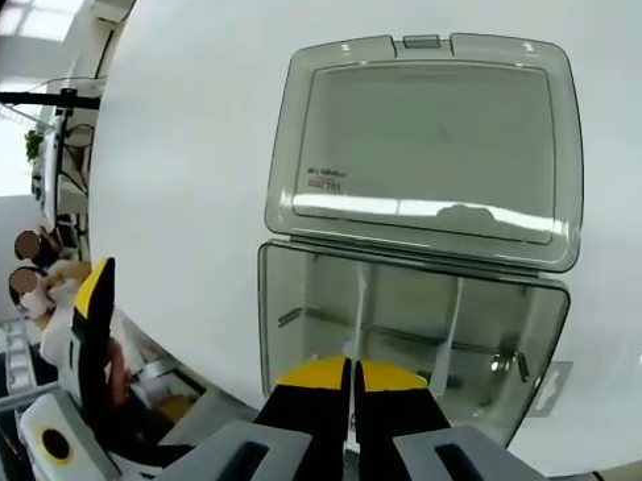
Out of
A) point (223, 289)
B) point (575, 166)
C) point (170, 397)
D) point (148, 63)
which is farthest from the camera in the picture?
point (170, 397)

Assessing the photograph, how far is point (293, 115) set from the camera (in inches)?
6.07

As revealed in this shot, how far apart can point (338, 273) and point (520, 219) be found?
0.117 meters

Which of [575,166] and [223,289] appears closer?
[575,166]

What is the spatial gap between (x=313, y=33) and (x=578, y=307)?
0.268 metres

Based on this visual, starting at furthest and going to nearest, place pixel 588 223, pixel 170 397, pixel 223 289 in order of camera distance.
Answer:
pixel 170 397, pixel 223 289, pixel 588 223

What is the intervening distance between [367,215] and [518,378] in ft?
0.422

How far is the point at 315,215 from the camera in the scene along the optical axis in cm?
15.3

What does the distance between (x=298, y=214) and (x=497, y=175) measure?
107 millimetres

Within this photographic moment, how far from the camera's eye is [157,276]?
1.030 feet

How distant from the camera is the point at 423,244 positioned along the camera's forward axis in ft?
0.408

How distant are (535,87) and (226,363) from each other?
1.110 ft

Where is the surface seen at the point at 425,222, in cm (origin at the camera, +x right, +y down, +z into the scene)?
(5.0, -0.9, 12.7)

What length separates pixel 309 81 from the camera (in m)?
0.149

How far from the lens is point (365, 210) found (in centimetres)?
14.1

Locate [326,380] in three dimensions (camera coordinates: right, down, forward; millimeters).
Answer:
(1, 49, 90)

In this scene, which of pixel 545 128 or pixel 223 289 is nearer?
pixel 545 128

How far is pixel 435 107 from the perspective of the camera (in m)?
0.121

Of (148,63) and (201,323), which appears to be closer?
(201,323)

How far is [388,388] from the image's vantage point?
0.083 m

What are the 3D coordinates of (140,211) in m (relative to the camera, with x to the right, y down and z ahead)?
(-0.250, -0.037, 0.325)

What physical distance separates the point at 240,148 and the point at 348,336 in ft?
0.558

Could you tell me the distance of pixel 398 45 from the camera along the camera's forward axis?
0.120m
